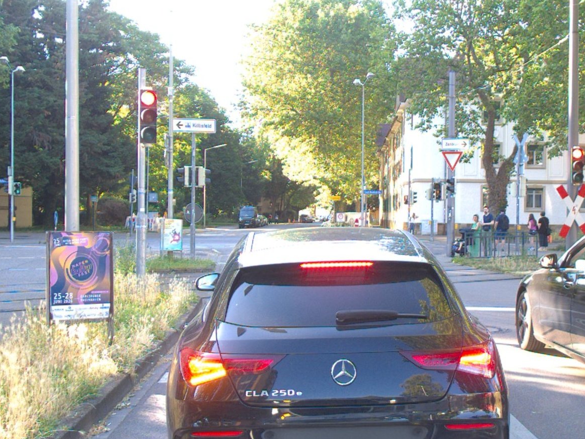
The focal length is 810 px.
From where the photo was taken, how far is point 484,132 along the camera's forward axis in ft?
154

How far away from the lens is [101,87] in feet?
214

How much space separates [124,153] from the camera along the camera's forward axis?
62.4m

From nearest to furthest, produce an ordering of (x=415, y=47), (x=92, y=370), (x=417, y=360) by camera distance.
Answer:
(x=417, y=360)
(x=92, y=370)
(x=415, y=47)

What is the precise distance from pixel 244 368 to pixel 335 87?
199ft

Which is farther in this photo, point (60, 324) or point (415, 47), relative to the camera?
point (415, 47)

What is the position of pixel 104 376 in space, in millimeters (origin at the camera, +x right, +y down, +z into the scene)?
(-1608, 1278, 7010)

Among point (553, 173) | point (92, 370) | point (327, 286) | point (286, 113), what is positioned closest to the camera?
point (327, 286)

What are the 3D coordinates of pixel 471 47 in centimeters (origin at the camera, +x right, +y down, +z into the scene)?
(1038, -955, 4660)

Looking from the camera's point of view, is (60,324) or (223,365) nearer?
(223,365)

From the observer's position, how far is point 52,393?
5.68m

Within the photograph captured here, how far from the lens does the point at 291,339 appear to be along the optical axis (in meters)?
3.64

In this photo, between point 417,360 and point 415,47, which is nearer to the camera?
point 417,360

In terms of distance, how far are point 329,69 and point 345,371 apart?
62.6m

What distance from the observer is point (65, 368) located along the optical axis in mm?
6384

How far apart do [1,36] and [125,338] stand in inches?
1575

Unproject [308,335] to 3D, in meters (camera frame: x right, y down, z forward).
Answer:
(0.08, 0.50, 3.69)

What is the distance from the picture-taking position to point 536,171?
57.5 metres

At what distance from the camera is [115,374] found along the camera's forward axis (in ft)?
23.9

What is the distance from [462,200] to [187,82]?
81.0ft

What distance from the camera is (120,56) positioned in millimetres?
64498

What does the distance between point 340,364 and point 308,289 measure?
518mm

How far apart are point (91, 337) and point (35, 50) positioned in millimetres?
55277
